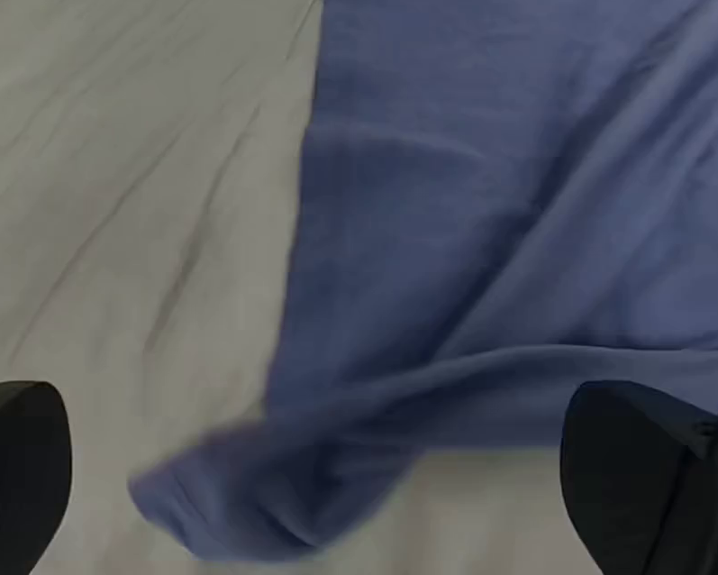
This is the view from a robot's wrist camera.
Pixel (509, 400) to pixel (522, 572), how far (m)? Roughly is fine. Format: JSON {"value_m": 0.07}
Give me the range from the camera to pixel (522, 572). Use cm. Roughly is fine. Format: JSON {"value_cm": 17}
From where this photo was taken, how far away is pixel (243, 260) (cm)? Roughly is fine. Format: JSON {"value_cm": 21}
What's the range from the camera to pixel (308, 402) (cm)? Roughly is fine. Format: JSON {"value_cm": 19}
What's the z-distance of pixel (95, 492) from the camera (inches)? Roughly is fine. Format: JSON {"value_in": 7}
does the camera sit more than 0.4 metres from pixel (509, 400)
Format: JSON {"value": false}
